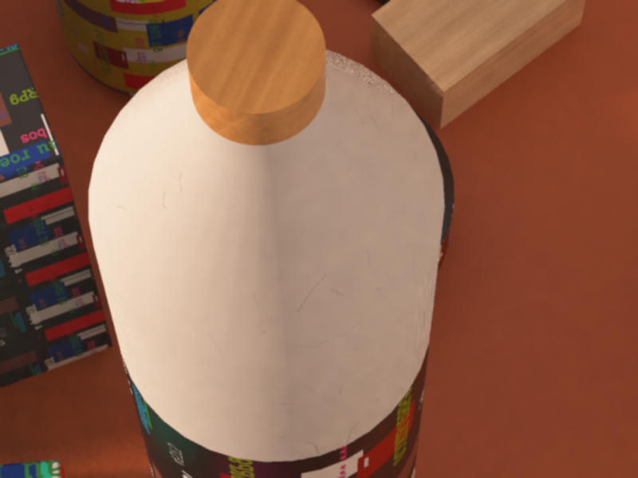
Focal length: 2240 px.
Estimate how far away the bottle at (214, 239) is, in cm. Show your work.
Physical size ≈ 8.5 cm
Opposite edges: (92, 239), (440, 239)
Apparent size = 440 - 92 = 348 px
Distance from the camera = focal length × physical size / apparent size = 2240 × 8.5 / 348 = 54.7 cm
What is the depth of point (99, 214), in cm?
54.6
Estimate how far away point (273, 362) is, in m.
0.536
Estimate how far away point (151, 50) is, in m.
0.782
